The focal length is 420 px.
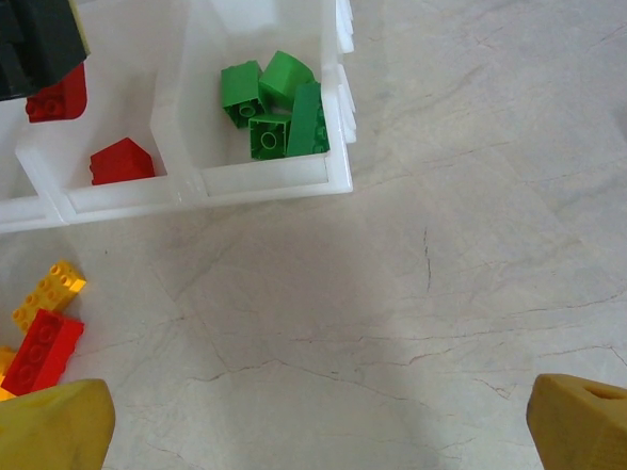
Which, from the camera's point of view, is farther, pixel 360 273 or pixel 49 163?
pixel 49 163

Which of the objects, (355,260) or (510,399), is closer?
(510,399)

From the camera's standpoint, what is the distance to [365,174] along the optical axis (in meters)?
0.32

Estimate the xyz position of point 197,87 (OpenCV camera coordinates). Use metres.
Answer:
(-0.086, -0.110, 0.314)

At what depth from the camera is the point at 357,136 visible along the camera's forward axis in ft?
1.08

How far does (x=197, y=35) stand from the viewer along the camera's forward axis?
322mm

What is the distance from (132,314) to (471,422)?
0.844 ft

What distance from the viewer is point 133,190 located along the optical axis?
317mm

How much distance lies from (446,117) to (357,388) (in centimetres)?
20.5

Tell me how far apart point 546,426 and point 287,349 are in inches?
8.44

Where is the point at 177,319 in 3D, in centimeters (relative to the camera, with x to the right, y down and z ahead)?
(-10.4, 6.5, 31.9)

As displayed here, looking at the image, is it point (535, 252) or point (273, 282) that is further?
point (273, 282)

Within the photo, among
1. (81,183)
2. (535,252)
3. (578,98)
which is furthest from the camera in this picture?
(81,183)

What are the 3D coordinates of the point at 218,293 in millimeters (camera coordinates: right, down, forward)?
(-72, 44, 316)

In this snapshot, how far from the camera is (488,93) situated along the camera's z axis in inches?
12.25

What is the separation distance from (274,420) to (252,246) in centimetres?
12.5

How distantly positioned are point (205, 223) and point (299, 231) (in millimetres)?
82

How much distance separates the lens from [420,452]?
0.797ft

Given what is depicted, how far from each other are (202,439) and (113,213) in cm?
18.3

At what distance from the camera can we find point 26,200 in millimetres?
347

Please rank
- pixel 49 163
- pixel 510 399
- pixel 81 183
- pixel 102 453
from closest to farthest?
pixel 102 453, pixel 510 399, pixel 49 163, pixel 81 183

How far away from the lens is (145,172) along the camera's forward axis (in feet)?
1.17

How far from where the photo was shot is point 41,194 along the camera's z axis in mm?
337
